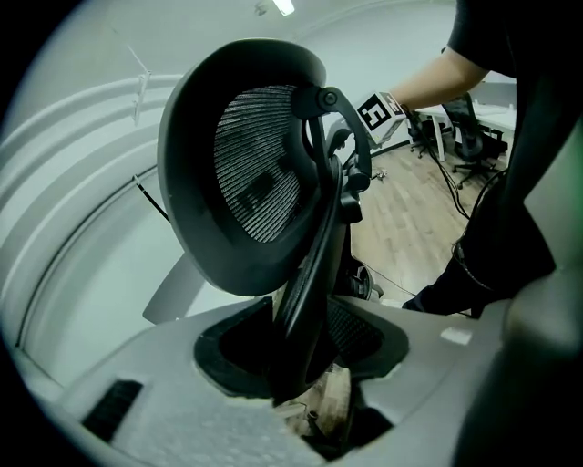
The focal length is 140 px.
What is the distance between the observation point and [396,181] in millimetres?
1554

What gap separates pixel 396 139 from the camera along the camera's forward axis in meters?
2.007

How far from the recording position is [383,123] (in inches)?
7.32

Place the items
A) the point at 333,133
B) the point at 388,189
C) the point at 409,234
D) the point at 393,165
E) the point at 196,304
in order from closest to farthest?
the point at 333,133 → the point at 196,304 → the point at 409,234 → the point at 388,189 → the point at 393,165

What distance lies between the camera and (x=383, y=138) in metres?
0.210

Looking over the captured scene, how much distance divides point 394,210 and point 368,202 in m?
0.397

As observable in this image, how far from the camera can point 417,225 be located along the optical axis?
1007 mm

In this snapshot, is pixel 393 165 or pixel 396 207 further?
pixel 393 165

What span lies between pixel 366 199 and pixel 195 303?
82.54 inches

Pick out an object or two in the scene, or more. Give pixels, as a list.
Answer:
- dark frame bar (305, 302)

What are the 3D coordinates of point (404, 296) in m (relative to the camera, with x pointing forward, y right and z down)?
(0.745, 0.768, 0.445)

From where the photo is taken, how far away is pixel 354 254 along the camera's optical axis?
4.070 feet

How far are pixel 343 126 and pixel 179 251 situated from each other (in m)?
1.341

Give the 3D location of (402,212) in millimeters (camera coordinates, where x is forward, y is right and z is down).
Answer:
(1209, 1131, -213)

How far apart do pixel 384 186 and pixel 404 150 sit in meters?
1.277

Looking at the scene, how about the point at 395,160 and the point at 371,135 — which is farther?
the point at 395,160

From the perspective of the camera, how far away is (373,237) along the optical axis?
1233mm

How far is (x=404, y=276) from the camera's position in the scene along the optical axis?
2.726 feet
